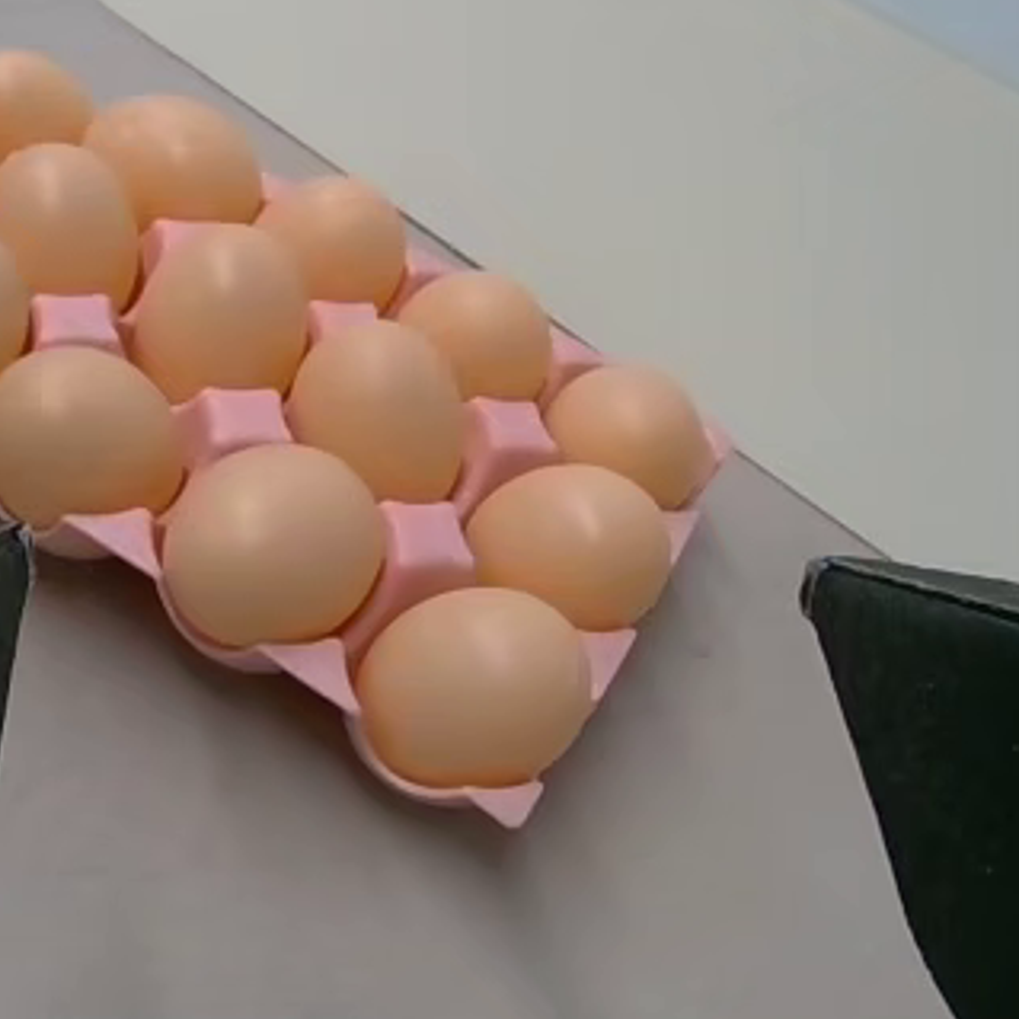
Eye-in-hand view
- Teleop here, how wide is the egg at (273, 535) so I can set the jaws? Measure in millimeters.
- 41 mm
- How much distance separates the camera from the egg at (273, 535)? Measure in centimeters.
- 23.4 cm
